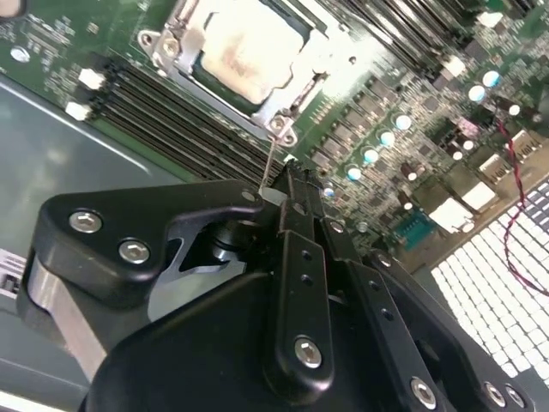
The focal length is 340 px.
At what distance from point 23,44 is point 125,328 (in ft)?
0.615

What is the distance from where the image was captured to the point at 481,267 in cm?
18.8

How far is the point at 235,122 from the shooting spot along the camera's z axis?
0.655 feet

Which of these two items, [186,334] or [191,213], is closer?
[186,334]

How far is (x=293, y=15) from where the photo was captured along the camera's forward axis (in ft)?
0.554

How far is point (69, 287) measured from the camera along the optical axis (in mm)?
67

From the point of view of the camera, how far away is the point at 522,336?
154mm

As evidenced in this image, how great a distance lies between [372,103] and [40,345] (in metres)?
0.290

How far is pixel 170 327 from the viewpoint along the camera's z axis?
0.062 metres

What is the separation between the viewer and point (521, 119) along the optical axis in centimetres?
19.4

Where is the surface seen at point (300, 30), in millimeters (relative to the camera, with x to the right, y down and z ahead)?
(14, -88, 171)

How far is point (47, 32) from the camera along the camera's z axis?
0.175 metres

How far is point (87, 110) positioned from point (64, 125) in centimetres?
2.2

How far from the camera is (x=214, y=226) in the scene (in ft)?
0.344

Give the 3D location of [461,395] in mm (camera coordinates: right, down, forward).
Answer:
(44, 45, 79)

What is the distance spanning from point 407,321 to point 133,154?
178mm

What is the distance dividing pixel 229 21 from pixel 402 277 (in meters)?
0.141

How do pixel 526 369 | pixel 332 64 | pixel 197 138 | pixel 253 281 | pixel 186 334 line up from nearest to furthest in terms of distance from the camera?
1. pixel 186 334
2. pixel 253 281
3. pixel 526 369
4. pixel 332 64
5. pixel 197 138

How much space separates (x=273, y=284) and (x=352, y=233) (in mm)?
172

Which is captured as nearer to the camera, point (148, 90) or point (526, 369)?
point (526, 369)

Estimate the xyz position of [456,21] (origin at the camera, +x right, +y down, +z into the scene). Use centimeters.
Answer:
(9.3, -9.3, 17.0)

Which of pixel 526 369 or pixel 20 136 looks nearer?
pixel 526 369

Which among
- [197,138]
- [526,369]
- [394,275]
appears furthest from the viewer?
[197,138]
